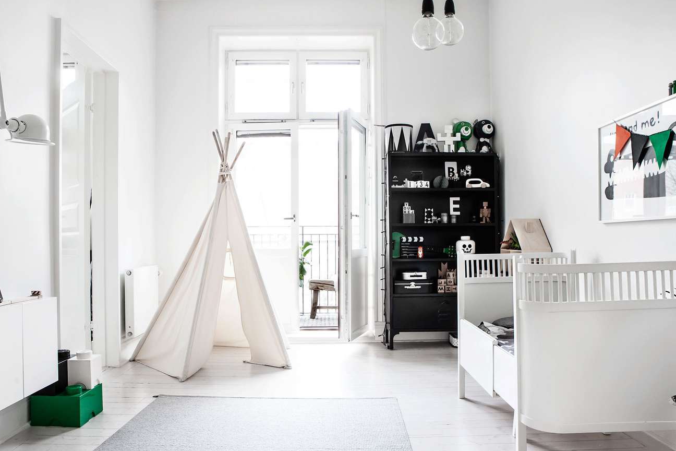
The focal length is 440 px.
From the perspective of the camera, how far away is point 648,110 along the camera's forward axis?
81.7 inches

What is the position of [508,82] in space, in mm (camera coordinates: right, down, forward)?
(1404, -1174, 3725)

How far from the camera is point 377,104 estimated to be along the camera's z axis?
13.5ft

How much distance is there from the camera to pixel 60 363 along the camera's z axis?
228 cm

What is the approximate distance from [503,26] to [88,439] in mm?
4111

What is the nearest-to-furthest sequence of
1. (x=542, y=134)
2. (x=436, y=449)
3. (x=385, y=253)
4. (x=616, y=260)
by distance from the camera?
(x=436, y=449), (x=616, y=260), (x=542, y=134), (x=385, y=253)

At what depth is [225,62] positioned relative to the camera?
434cm

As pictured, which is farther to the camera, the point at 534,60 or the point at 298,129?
the point at 298,129

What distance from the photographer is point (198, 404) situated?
248 centimetres

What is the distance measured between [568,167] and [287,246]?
248cm

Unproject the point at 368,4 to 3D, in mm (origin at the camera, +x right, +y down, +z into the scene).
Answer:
(276, -2006, 4113)

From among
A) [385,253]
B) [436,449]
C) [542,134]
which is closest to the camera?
[436,449]

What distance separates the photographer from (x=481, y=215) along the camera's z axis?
3.90 meters

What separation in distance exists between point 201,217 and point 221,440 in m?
2.37

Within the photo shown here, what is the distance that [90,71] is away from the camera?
3.19 metres

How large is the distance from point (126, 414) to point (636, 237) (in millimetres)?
2757

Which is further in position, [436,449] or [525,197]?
[525,197]

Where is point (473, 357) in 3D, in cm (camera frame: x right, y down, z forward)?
(72, 70, 235)

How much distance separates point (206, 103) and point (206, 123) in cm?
19

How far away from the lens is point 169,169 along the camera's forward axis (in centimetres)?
404

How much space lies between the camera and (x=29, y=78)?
230cm

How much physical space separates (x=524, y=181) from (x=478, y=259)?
1049 mm

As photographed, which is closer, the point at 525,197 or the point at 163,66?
the point at 525,197
